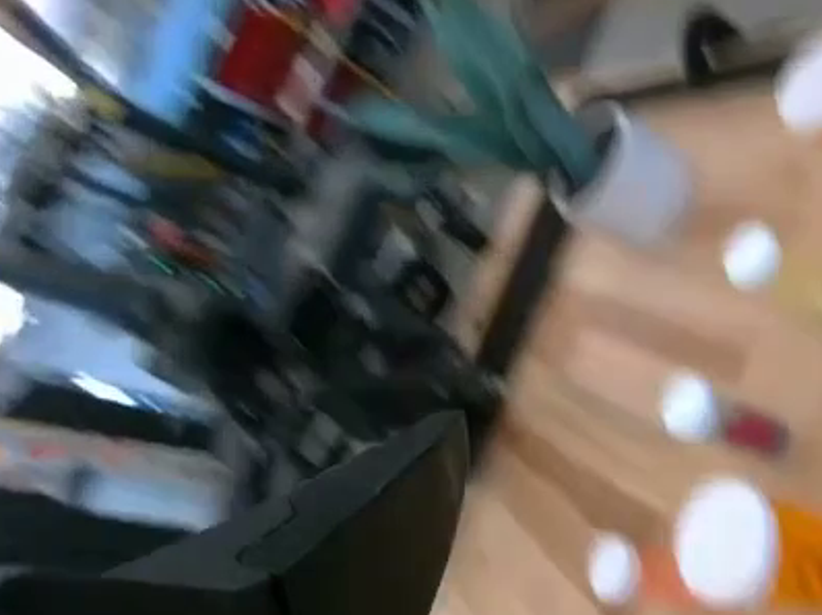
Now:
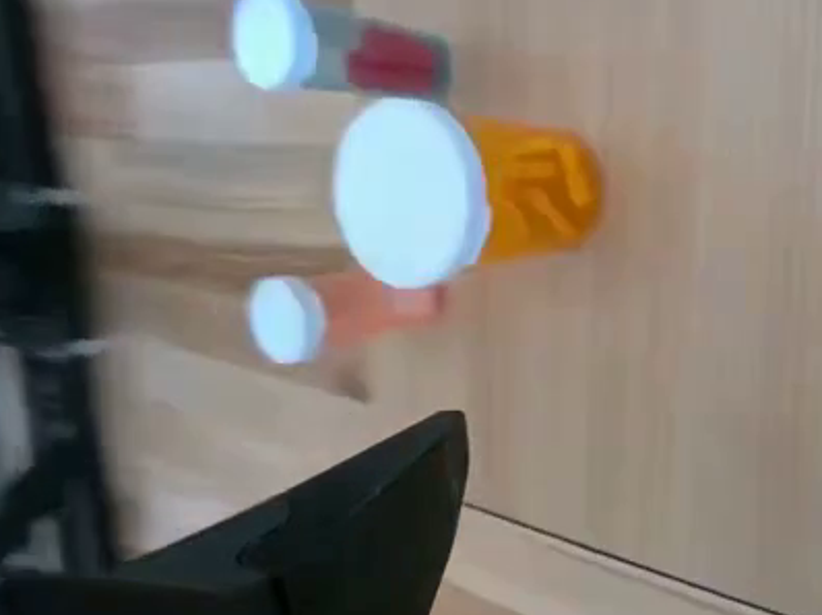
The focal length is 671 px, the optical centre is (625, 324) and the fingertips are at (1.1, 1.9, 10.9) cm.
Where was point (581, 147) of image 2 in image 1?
out of view
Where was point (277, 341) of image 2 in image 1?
[602, 579]
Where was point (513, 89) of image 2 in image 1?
out of view
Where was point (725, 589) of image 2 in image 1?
out of view
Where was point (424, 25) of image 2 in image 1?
[781, 410]
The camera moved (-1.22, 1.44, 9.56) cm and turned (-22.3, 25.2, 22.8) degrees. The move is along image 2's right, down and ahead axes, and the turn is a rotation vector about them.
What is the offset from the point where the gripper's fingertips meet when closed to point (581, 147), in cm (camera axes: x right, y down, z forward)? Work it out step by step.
Match in image 1: out of view, so can't triangulate
Depth by eye ≈ 21.3 cm
Right of the camera = (x − centre x) × depth ÷ focal length = (581 − 625) × 21.3 ÷ 671 = -1.4 cm
Down from the camera = (y − centre y) × depth ÷ focal length = (147 − 324) × 21.3 ÷ 671 = -5.6 cm
Offset = (right, down, depth) − fingertips = (-1.4, -5.6, 21.3) − (1.1, 1.9, 10.9) = (-2.5, -7.5, 10.4) cm
Between the fingers? no
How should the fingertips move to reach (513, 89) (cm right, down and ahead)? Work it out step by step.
Match in image 1: out of view, so can't triangulate
Depth by eye ≈ 22.5 cm
Right of the camera = (x − centre x) × depth ÷ focal length = (513 − 625) × 22.5 ÷ 671 = -3.8 cm
Down from the camera = (y − centre y) × depth ÷ focal length = (89 − 324) × 22.5 ÷ 671 = -7.9 cm
Offset = (right, down, depth) − fingertips = (-3.8, -7.9, 22.5) − (1.1, 1.9, 10.9) = (-4.9, -9.8, 11.6) cm
Between the fingers? no
